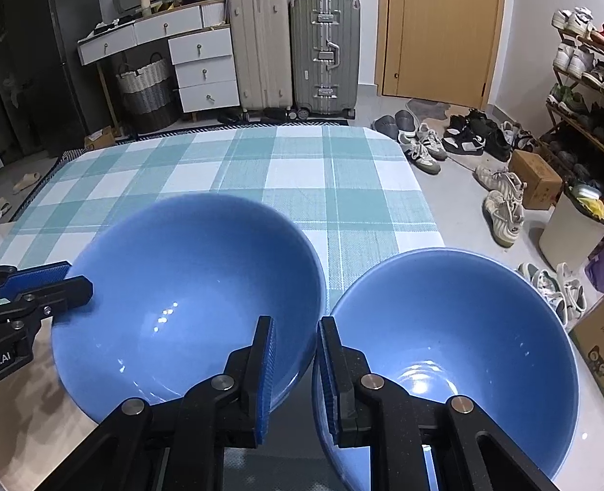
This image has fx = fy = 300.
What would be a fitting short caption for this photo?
Robot grippers handling a pair of blue bowls
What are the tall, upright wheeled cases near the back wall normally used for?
They are used to carry clothes and belongings when travelling.
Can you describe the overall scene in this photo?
Two blue bowls sit in the foreground, with black gripper parts touching or reaching toward them. Behind them is a table with a checked cloth, and further back the room holds suitcases, a white set of drawers, a wooden door and many shoes.
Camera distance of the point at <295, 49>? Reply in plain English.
The point at <295, 49> has a depth from the camera of 143.8 cm.
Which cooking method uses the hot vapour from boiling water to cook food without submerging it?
Steaming
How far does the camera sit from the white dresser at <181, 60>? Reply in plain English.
The distance from the camera to the white dresser at <181, 60> is 142.9 cm.
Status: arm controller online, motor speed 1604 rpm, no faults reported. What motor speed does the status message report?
1604 rpm
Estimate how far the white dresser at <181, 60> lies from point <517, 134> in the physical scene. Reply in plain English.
The distance from point <517, 134> to the white dresser at <181, 60> is 224.1 cm.
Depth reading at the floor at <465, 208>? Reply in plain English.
Seen from the camera, the floor at <465, 208> lies at a depth of 115.1 cm.
